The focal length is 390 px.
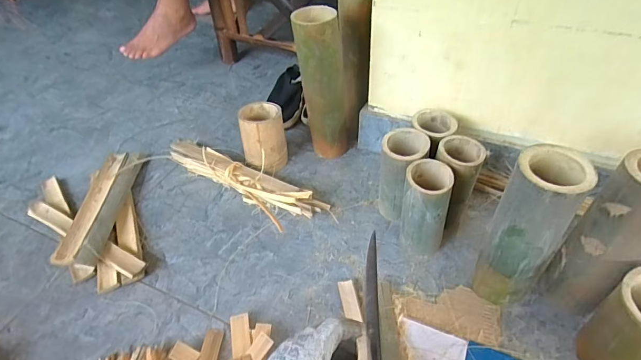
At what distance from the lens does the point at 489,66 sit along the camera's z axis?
683 mm

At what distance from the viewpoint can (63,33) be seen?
5.040 ft

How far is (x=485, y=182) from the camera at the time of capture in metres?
0.797

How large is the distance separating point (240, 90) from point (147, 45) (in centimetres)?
27.5

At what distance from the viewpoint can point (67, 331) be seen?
62.8cm

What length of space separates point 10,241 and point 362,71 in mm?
803

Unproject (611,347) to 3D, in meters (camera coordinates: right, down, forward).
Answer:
(0.366, 0.211, 0.493)

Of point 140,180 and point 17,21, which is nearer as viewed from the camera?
point 140,180

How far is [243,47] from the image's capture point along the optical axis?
51.88 inches

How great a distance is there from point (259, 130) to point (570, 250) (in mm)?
575

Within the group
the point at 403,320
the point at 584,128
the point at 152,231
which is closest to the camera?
the point at 403,320

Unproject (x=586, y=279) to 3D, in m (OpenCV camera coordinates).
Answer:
(0.376, 0.140, 0.552)

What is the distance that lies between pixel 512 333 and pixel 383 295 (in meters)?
0.201

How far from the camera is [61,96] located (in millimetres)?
1168

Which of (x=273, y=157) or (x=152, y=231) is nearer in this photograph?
(x=152, y=231)

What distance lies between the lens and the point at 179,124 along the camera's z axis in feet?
3.407

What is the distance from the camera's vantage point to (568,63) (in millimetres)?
630

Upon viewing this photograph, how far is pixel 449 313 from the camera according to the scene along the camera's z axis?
618 millimetres

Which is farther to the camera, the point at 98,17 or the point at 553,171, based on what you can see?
the point at 98,17

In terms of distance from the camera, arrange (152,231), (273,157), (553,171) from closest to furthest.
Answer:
(553,171) < (152,231) < (273,157)

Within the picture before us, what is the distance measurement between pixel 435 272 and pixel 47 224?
0.774 meters

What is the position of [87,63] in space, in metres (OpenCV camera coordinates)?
(-0.815, -0.408, 1.339)

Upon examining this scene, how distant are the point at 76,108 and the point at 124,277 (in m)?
0.695
